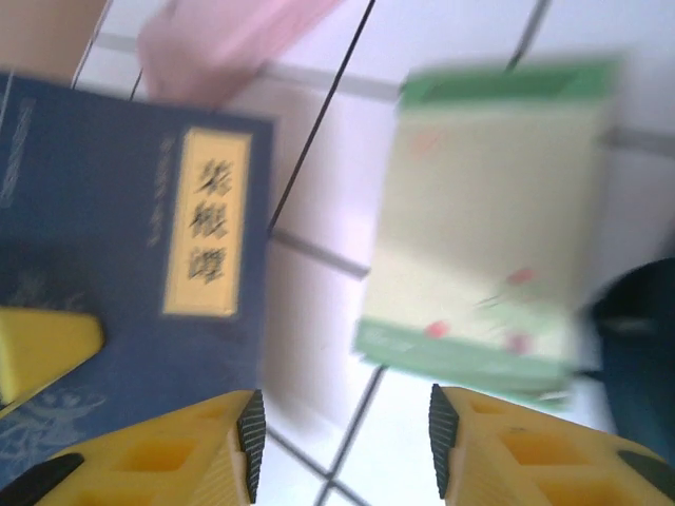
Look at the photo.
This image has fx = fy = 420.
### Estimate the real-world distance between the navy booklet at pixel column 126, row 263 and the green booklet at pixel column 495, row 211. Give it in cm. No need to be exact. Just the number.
16

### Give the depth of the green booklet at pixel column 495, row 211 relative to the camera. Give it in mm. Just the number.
177

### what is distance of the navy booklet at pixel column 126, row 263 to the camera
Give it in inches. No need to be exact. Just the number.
7

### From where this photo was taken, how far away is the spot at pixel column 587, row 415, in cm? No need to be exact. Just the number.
16

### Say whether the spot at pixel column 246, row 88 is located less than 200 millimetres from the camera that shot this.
No

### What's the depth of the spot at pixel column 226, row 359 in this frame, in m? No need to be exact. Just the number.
0.19

